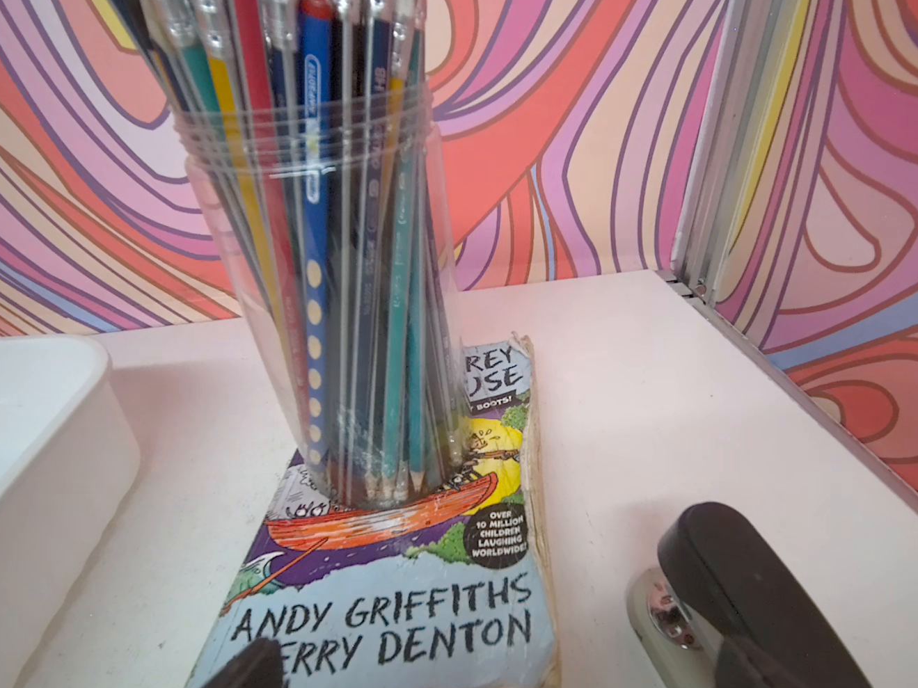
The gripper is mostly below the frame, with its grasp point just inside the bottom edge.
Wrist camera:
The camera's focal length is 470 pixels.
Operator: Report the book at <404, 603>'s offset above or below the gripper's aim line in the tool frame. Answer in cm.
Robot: Shift 5.7 cm down.
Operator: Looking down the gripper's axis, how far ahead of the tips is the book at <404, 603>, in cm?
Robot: Approximately 6.4 cm.
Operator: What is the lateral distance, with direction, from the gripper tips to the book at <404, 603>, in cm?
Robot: My estimate is 3.1 cm left.
